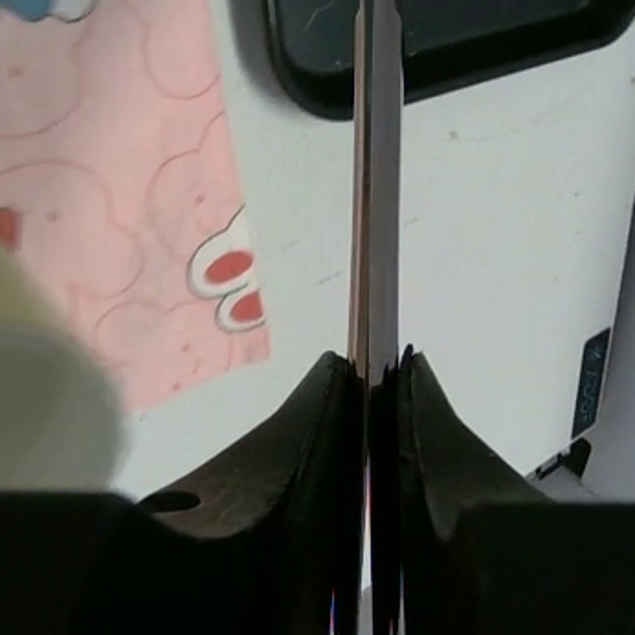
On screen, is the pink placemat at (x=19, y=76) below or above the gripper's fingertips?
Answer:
above
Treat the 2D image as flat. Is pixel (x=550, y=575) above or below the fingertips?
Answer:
below
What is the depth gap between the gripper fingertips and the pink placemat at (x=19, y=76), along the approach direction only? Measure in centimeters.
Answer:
12.7 centimeters
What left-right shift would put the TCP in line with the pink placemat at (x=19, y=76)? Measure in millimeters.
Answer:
left: 126 millimeters
